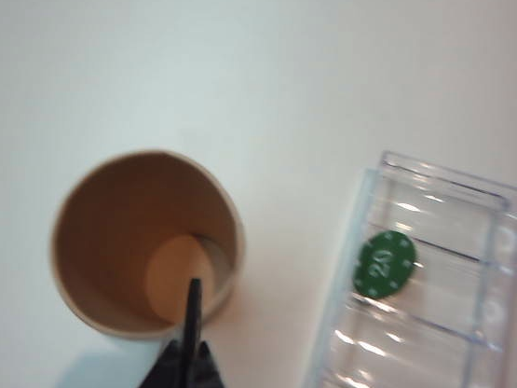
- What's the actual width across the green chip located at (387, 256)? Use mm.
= 29
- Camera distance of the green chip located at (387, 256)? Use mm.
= 221
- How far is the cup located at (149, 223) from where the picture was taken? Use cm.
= 21.3
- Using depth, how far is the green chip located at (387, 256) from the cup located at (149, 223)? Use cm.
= 12.4
